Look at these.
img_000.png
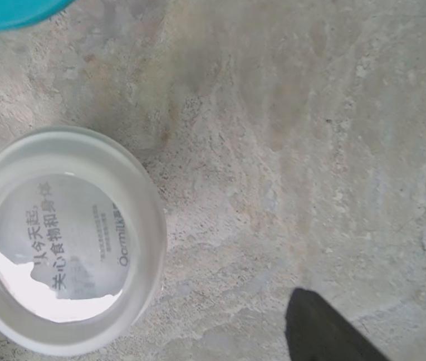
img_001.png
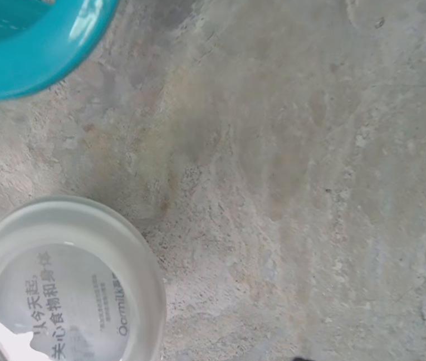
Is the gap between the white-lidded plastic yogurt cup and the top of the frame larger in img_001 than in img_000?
yes
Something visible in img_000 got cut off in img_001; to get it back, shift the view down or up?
down
